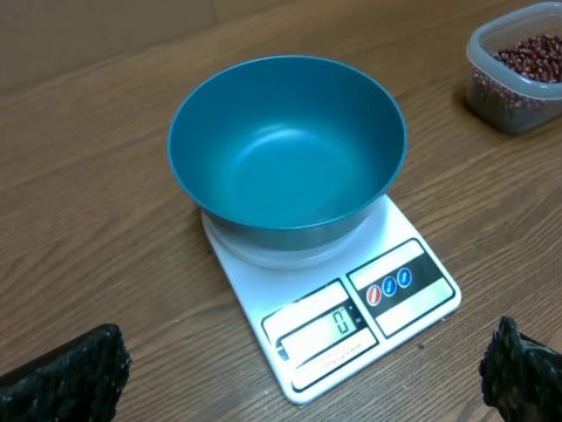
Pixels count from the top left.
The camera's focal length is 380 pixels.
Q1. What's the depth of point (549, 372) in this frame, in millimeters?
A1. 70 mm

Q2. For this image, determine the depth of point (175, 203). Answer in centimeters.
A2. 37.1 cm

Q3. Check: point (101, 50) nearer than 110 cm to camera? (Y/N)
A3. Y

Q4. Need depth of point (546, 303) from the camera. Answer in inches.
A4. 11.4 in

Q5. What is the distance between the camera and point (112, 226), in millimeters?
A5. 360 mm

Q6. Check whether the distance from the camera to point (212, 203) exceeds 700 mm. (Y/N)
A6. N

